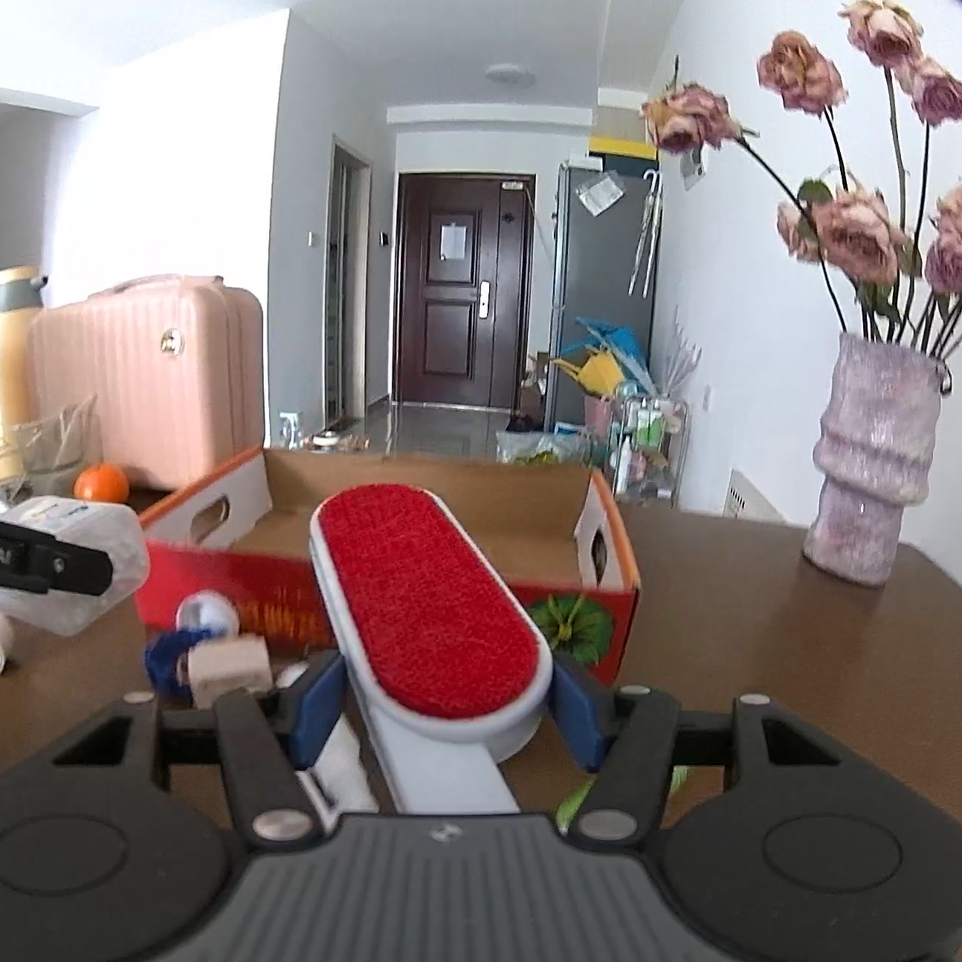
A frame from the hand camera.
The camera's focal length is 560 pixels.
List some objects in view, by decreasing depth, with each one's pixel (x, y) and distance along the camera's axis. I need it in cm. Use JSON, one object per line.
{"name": "gray refrigerator", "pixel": [596, 257], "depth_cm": 269.7}
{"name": "red cardboard box", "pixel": [556, 535], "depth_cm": 52.6}
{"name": "pink suitcase", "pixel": [172, 365], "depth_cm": 51.9}
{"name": "orange fruit", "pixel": [105, 482], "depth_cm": 51.4}
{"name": "dried pink rose", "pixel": [804, 248], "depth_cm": 43.8}
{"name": "pink ceramic vase", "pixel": [874, 450], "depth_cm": 40.5}
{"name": "dried pink rose", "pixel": [688, 117], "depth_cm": 28.9}
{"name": "dried pink rose", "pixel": [857, 235], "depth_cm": 25.9}

